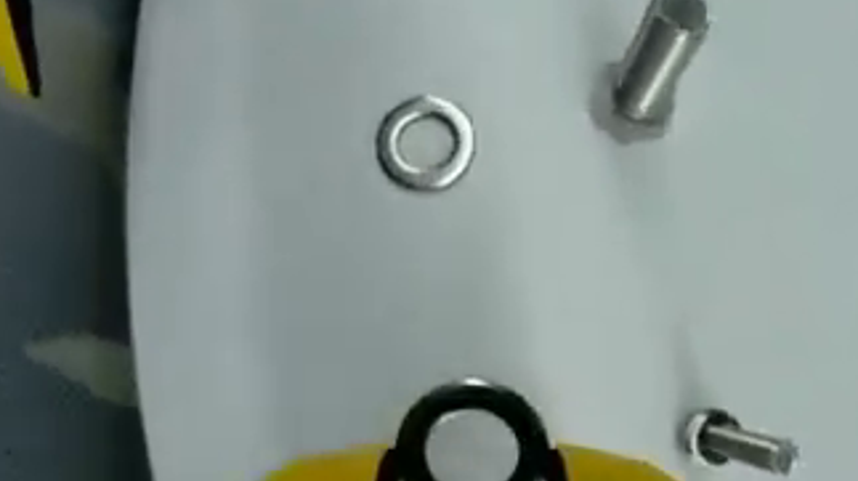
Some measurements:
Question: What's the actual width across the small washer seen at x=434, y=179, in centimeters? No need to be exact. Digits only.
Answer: 4

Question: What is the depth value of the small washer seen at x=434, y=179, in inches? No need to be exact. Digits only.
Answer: 8

